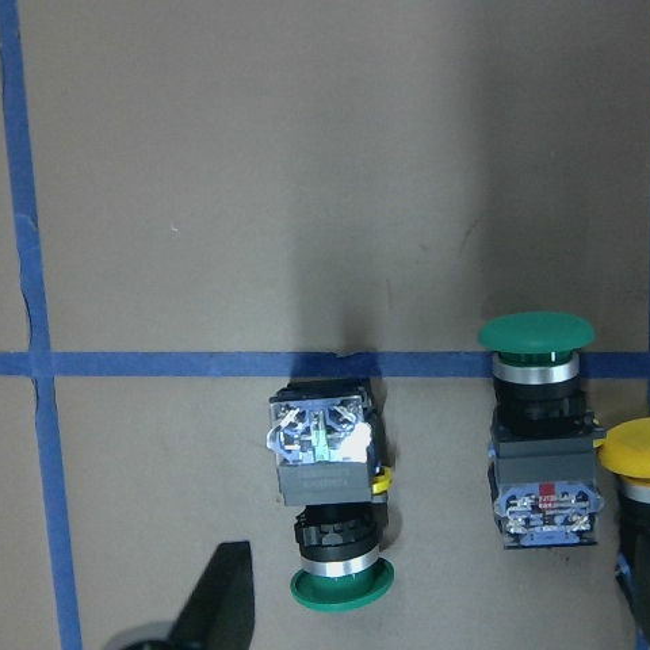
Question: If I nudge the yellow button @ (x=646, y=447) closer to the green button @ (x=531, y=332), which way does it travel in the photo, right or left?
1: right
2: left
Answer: 2

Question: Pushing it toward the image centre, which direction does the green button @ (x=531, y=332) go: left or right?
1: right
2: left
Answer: 2

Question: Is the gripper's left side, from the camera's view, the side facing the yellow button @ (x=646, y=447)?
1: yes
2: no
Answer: 2

